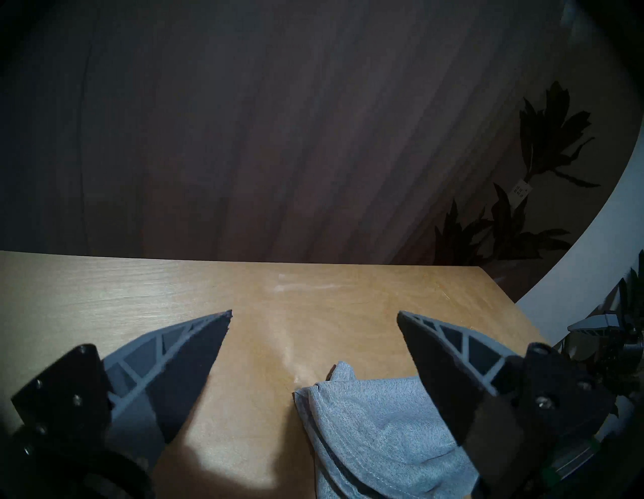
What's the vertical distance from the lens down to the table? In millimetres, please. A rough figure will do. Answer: It's 225 millimetres up.
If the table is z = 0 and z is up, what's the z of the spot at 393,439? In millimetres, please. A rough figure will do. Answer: Its height is 27 millimetres.
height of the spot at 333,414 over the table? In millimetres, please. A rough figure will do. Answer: Its height is 17 millimetres.
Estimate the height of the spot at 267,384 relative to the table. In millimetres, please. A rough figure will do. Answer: It's 0 millimetres up.
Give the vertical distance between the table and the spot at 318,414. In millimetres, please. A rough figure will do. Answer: It's 15 millimetres up.
